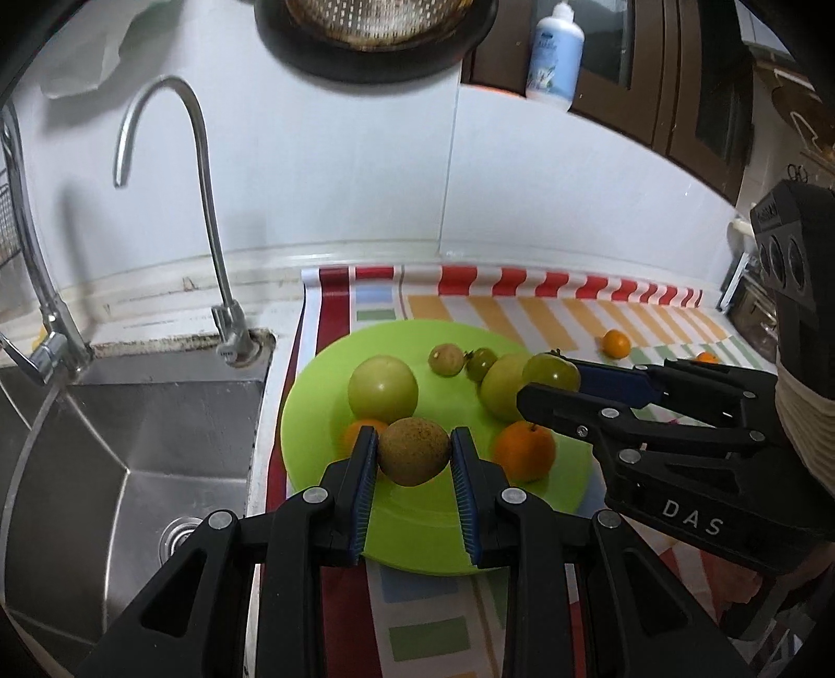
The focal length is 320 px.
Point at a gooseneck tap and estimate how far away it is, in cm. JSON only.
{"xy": [214, 247], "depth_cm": 21.5}
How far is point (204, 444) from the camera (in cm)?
30.3
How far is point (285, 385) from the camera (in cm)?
25.1
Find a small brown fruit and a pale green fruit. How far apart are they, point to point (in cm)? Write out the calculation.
Small brown fruit: at (446, 359), depth ≈ 25.0 cm
Pale green fruit: at (382, 389), depth ≈ 19.8 cm
Offset across the image ≈ 4.9 cm
Depth offset = 25.0 − 19.8 = 5.2 cm
Straight-line distance = √(offset across the image² + depth offset²) = √(4.9² + 5.2²) = 7.1 cm
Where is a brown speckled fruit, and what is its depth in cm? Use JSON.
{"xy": [413, 458], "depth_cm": 10.5}
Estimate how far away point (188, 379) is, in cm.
26.0
